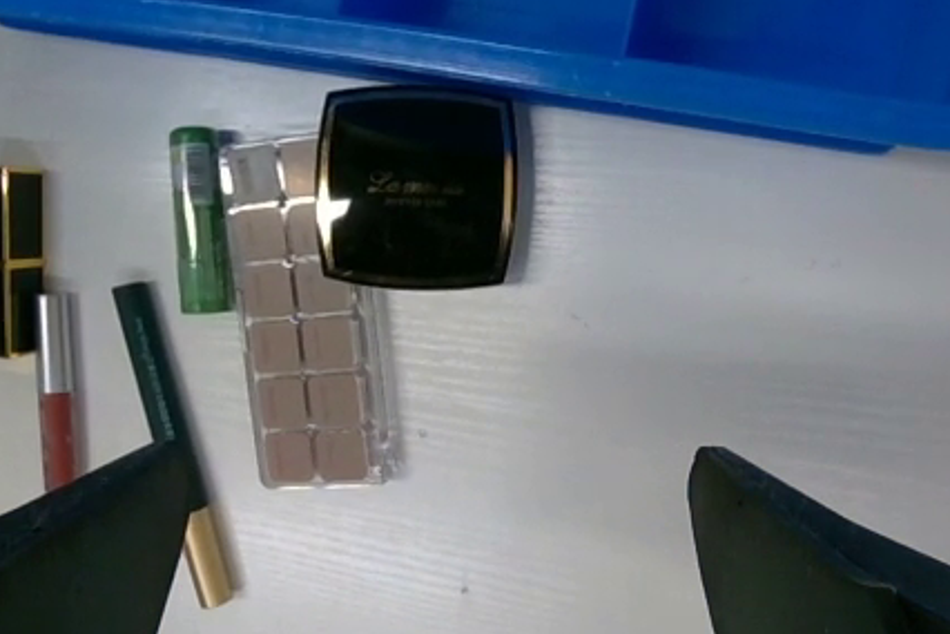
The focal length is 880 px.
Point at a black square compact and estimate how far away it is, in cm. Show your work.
Position in the image: (418, 168)
Opposite edges: (418, 88), (418, 289)
Apparent size = 289 - 88 = 201 px
Real size ≈ 6.5 cm
Distance from the camera = focal length * real size / apparent size = 880 * 6.5 / 201 = 28.5 cm
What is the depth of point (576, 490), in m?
0.32
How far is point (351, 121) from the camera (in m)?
0.29
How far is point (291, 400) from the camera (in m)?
0.33
